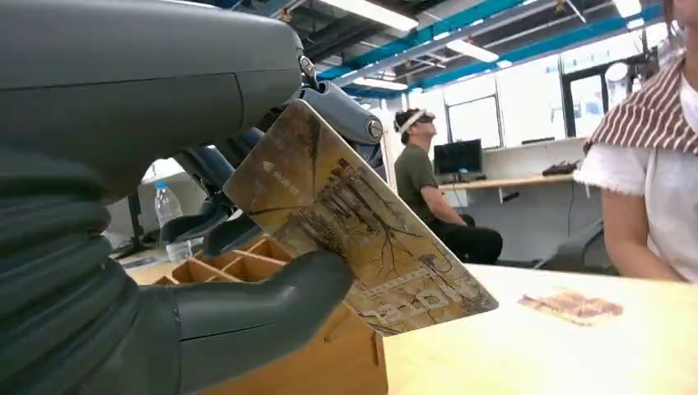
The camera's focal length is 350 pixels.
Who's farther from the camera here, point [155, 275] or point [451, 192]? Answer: It would be point [451, 192].
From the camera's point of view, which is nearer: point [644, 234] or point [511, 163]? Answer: Looks like point [644, 234].
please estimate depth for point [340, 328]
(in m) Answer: 0.229 m or so.
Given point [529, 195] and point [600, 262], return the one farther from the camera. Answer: Farther: point [529, 195]
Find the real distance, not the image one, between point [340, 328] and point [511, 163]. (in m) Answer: Close to 2.713 m.
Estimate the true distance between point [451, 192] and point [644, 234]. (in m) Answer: They're about 2.020 m apart.
